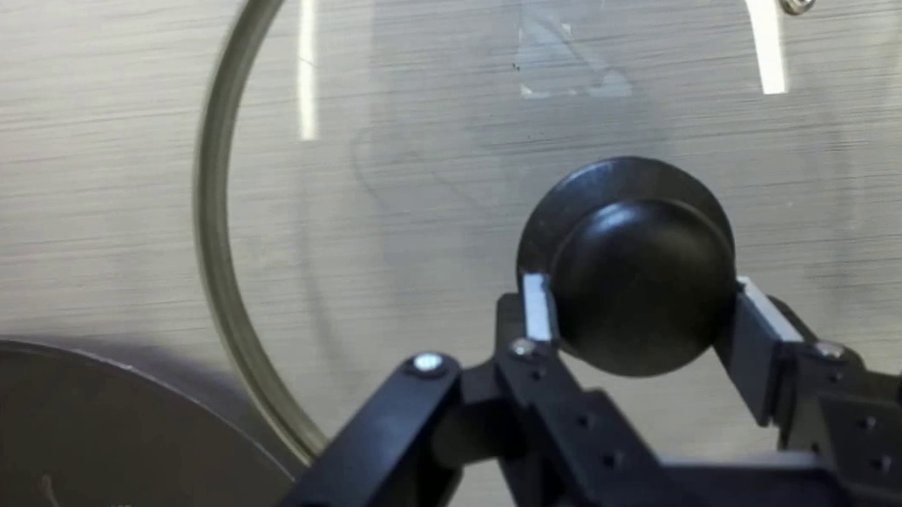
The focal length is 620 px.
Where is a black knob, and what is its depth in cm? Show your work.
Location: (645, 280)
Edge pixels: (575, 172), (694, 358)
Apparent size = sqrt((694 - 575)^2 + (358 - 172)^2) = 221 px
Actual size: about 5.7 cm
Depth = focal length * actual size / apparent size = 620 * 5.7 / 221 = 16.0 cm
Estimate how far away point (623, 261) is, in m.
0.15
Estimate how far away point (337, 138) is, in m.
0.29
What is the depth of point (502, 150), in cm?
28.6
